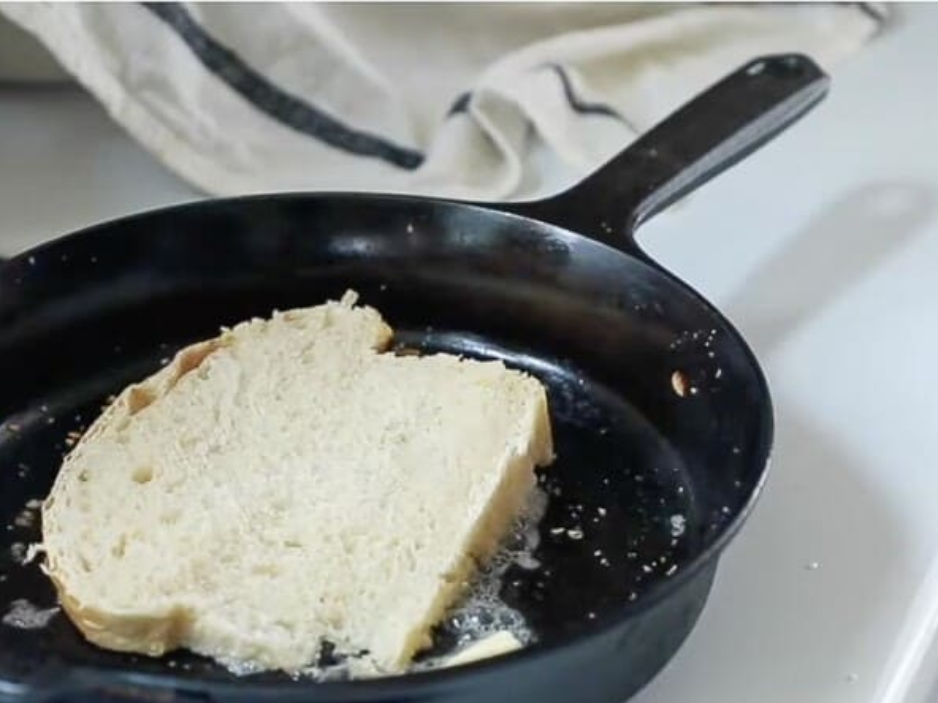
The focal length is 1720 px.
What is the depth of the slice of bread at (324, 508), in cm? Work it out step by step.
Edges: (42, 505), (536, 502)
Real size ≈ 13.4 cm
Apparent size = √((536 - 42)² + (505 - 502)²) = 494 px
Depth = focal length · real size / apparent size = 1720 · 13.4 / 494 = 46.7 cm
